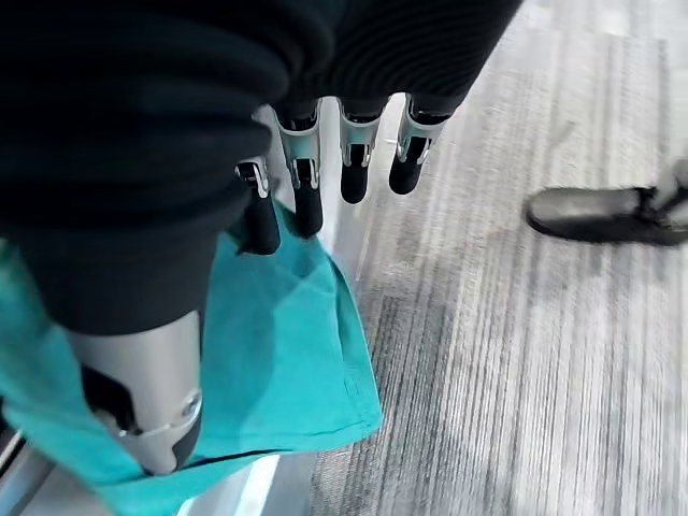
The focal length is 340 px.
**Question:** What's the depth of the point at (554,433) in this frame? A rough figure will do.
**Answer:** about 34 cm

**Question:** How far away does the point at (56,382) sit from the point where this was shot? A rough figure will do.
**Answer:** about 11 cm

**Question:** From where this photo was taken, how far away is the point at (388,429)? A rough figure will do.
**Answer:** about 36 cm

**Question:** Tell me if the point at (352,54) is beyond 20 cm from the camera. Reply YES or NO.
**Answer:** NO

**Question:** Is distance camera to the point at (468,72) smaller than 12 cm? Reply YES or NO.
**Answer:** YES

